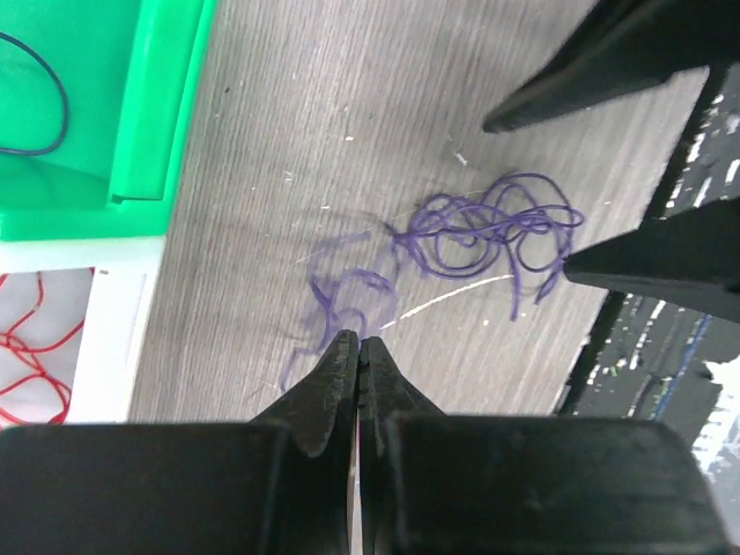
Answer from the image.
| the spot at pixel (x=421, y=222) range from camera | 25.9 centimetres. |
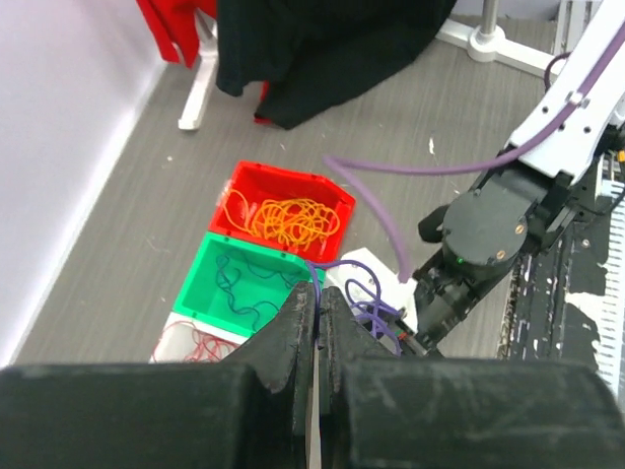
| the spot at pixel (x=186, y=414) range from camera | 3.2 centimetres. |
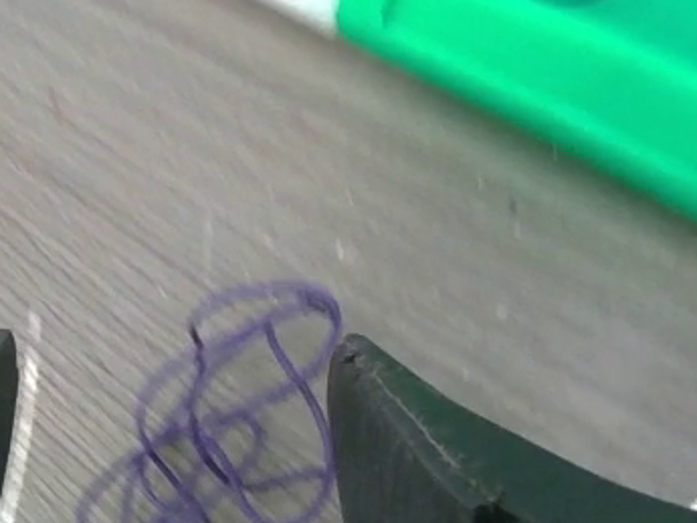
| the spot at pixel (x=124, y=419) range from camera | 23.8 centimetres. |
